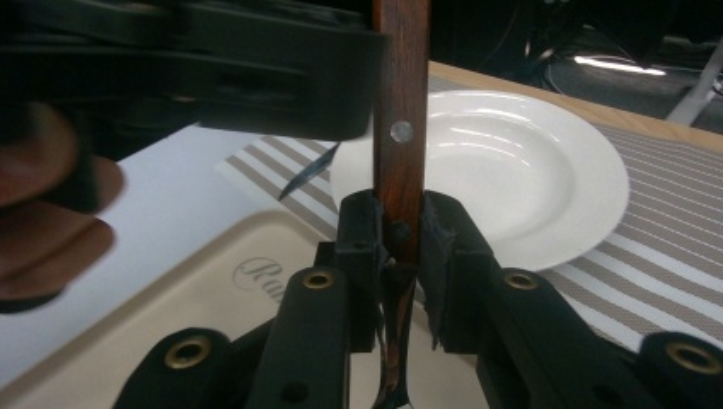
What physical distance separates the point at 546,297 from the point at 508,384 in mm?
17

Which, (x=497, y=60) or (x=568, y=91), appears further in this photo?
(x=568, y=91)

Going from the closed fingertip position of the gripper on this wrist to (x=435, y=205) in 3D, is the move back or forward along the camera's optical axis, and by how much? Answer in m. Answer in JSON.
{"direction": "back", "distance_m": 0.025}

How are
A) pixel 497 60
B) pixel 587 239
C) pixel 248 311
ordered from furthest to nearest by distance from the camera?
pixel 497 60, pixel 248 311, pixel 587 239

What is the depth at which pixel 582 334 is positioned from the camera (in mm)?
56

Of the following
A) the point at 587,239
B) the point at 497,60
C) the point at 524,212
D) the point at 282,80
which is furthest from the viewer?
the point at 497,60

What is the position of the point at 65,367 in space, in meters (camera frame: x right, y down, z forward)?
(-0.193, 0.107, 0.241)

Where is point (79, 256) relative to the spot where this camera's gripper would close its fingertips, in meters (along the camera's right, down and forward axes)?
(-0.101, 0.011, 0.007)

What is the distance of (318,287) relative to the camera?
6.6 cm

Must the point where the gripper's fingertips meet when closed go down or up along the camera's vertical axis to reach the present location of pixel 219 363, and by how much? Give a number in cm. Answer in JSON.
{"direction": "down", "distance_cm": 1.7}

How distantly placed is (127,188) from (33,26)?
37.0cm

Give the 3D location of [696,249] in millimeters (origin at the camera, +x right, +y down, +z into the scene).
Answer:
(221, 30, 243)

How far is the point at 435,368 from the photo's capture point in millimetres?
210

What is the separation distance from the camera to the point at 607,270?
240 mm

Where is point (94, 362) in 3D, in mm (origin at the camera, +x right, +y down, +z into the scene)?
(-175, 104, 242)

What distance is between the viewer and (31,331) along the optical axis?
27.0 cm

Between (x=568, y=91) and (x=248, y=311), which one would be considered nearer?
(x=248, y=311)

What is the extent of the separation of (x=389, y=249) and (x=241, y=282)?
210mm

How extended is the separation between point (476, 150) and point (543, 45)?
5.006 feet

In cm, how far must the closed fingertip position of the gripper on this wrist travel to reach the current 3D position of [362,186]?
18.0

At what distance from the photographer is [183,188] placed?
368 mm

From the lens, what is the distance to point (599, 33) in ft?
5.402

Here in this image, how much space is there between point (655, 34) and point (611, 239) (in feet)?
4.939

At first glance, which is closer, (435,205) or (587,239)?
(435,205)

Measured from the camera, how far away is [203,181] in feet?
1.215

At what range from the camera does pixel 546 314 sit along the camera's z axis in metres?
0.061

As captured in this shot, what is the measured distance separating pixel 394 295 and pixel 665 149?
354 millimetres
